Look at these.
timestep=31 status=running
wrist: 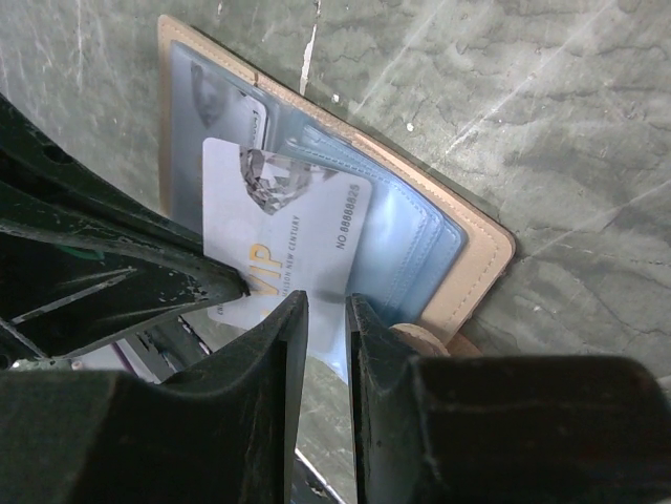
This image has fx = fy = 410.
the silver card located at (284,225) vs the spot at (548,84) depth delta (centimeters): 5.7
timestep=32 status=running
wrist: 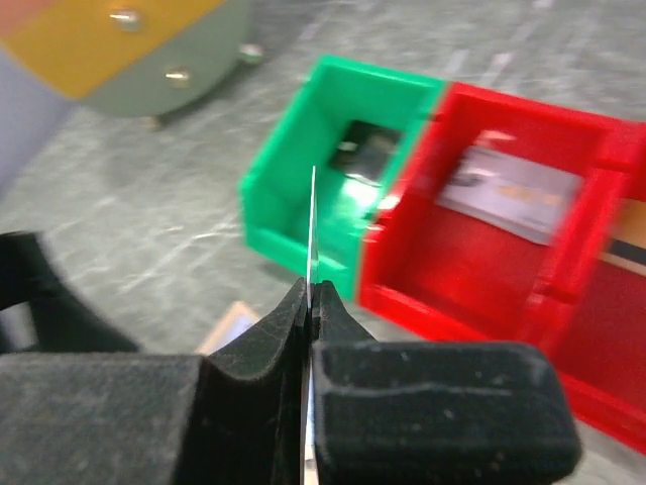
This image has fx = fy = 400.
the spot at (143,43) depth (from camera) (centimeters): 39.9
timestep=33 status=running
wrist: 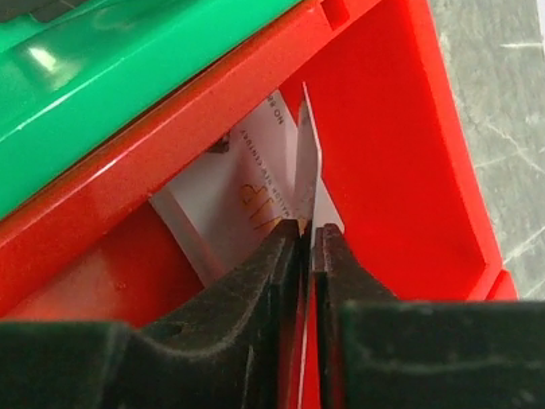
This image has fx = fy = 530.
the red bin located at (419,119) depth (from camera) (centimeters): 15.3
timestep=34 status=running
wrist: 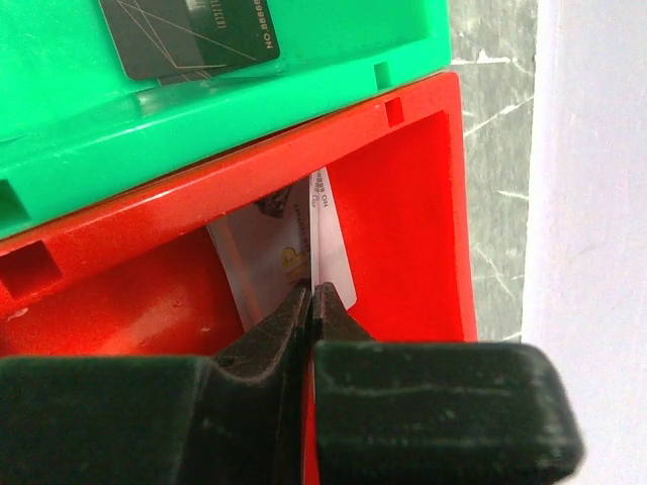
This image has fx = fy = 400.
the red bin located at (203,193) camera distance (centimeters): 7.6
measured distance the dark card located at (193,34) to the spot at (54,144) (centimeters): 9.5
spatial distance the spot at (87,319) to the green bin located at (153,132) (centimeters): 9.6
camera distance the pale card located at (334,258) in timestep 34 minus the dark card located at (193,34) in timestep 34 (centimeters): 5.2
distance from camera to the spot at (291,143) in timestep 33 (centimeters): 19.3
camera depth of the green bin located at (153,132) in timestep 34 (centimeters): 6.9
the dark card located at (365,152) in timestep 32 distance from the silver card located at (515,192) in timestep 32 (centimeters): 14.2
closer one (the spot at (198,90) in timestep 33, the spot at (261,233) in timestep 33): spot at (198,90) in timestep 33
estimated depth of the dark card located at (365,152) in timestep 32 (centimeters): 38.8
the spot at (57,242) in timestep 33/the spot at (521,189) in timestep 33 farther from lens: spot at (521,189) in timestep 33
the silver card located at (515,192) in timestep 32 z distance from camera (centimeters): 31.7
